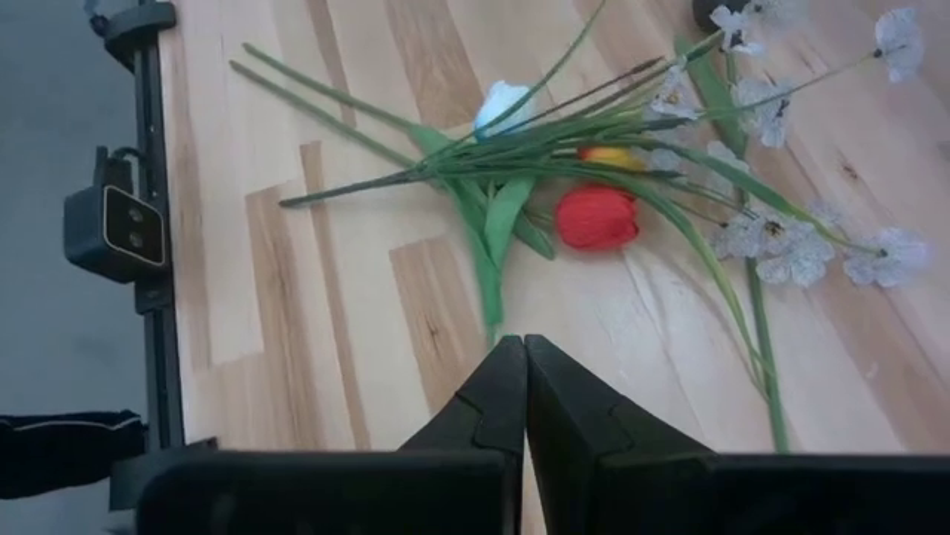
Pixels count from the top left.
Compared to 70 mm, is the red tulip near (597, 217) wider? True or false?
false
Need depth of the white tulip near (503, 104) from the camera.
288 mm
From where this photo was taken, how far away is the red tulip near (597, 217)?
265 mm
